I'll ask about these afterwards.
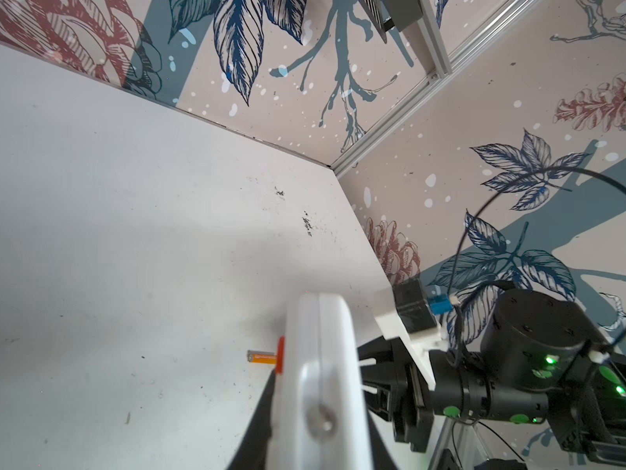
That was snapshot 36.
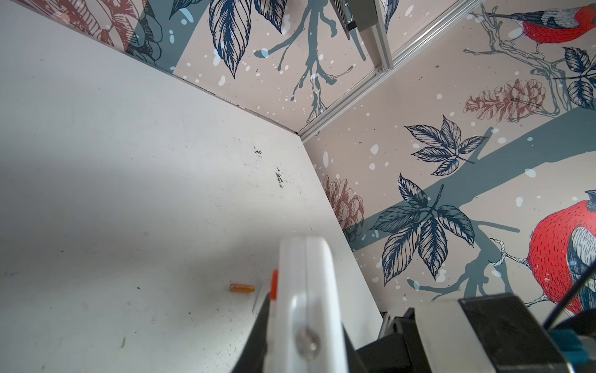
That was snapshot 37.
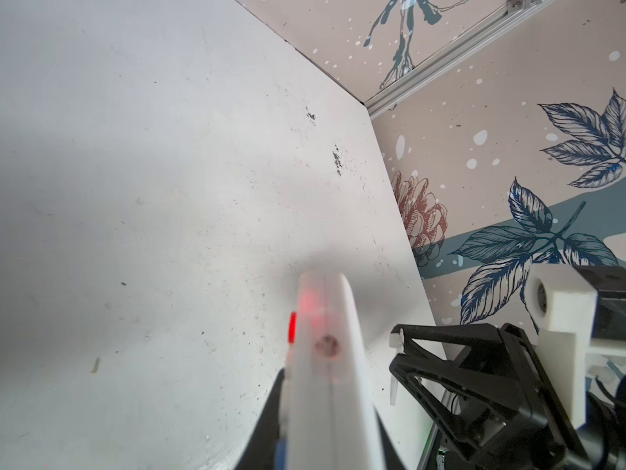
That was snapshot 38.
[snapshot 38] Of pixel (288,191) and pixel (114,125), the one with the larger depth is pixel (288,191).
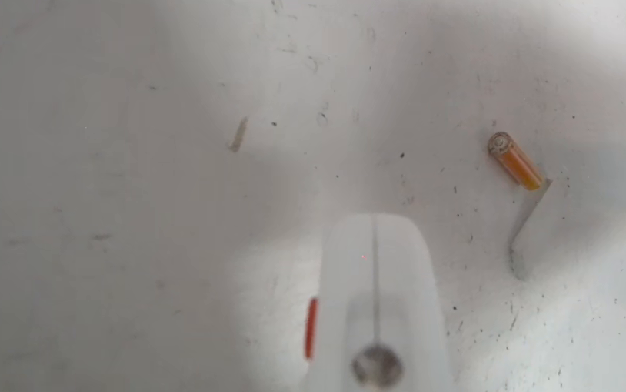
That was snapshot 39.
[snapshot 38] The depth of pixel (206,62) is twelve inches.
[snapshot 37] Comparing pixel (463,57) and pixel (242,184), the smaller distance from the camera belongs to pixel (242,184).
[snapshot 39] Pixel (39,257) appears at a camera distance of four inches.
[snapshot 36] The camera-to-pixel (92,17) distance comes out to fourteen inches.
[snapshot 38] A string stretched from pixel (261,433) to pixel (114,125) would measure nine inches.
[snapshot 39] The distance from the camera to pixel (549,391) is twelve inches.
